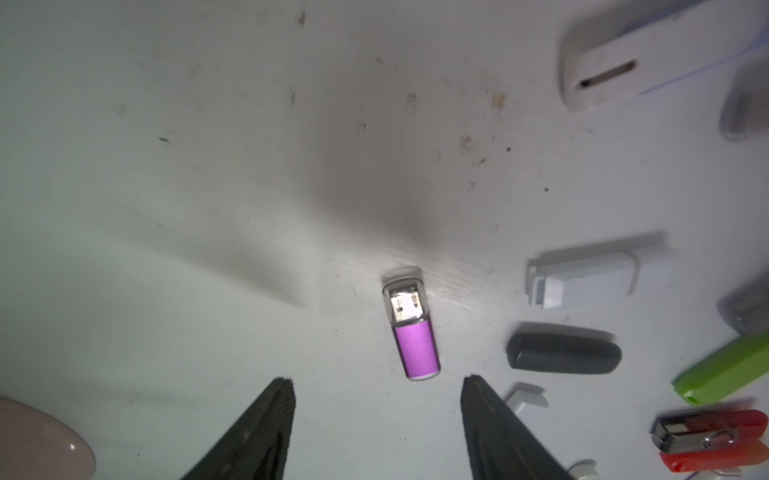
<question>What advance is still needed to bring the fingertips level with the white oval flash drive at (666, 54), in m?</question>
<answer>0.029 m</answer>
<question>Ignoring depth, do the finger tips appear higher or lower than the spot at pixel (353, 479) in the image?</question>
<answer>higher</answer>
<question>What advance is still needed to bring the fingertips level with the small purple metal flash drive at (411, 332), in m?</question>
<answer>0.022 m</answer>
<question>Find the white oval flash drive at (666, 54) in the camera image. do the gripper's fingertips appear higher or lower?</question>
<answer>lower</answer>
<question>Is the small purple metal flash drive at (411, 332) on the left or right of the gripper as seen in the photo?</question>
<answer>right</answer>
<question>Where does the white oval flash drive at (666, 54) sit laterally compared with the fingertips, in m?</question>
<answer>right: 0.082 m</answer>
